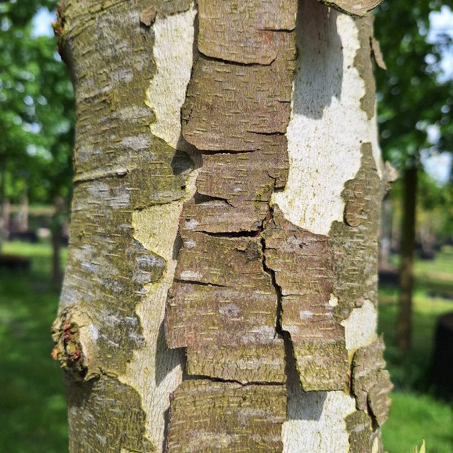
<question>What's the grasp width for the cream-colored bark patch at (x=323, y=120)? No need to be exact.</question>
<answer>5 cm.</answer>
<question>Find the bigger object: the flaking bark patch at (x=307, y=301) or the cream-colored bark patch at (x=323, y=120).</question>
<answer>The cream-colored bark patch.</answer>
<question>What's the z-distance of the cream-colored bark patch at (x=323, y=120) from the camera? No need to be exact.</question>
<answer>42 cm.</answer>
